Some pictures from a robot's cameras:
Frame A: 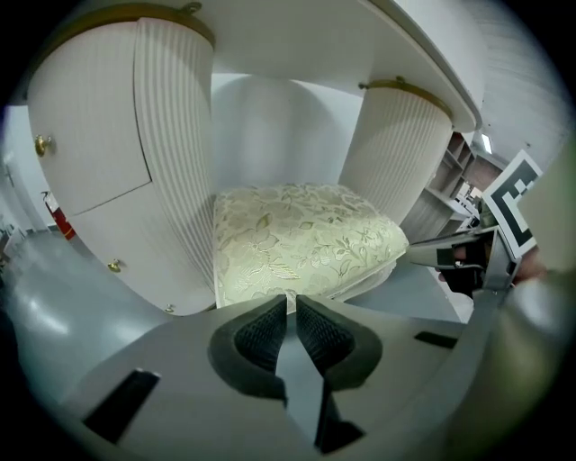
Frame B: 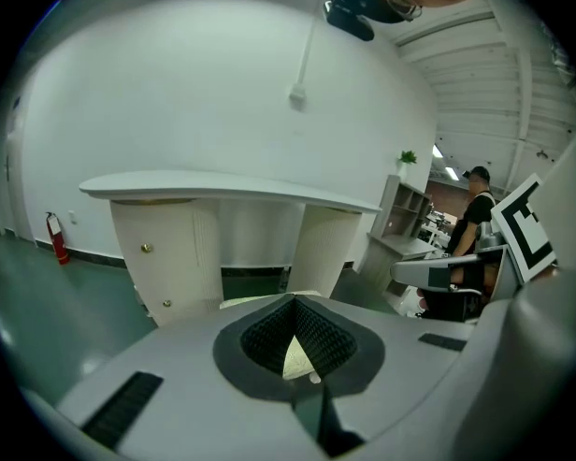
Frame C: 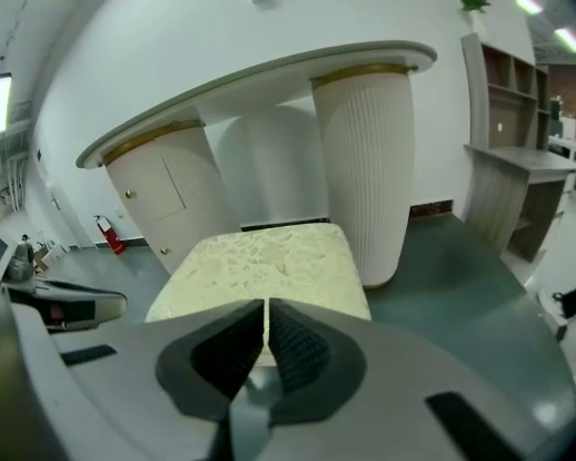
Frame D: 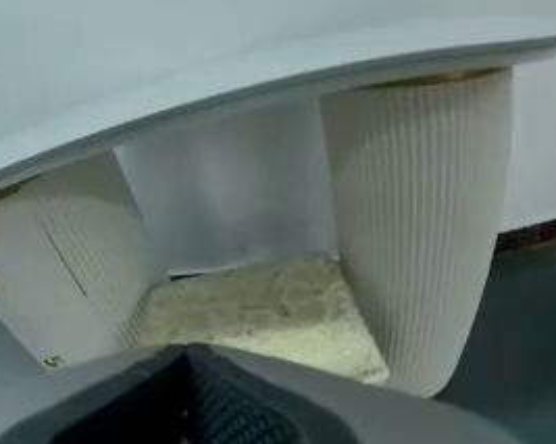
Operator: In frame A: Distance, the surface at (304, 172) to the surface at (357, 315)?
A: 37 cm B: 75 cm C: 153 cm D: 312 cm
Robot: B: 75 cm
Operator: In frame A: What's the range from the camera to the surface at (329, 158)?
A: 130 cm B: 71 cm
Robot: B: 71 cm
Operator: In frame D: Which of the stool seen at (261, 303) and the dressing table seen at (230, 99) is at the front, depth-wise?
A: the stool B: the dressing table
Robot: B: the dressing table
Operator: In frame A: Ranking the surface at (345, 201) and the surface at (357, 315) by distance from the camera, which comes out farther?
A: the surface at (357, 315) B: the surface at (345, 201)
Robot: B: the surface at (345, 201)
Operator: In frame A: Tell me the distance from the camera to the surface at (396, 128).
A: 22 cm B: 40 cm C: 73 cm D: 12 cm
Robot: A: 22 cm
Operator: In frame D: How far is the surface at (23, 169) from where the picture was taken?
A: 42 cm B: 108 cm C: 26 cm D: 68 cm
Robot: C: 26 cm
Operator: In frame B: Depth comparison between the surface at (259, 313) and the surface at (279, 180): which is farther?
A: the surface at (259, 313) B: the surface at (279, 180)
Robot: B: the surface at (279, 180)
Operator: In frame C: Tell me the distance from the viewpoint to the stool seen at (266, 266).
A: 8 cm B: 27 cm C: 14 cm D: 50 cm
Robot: B: 27 cm
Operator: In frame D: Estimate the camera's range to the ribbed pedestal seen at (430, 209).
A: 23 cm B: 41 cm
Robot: B: 41 cm
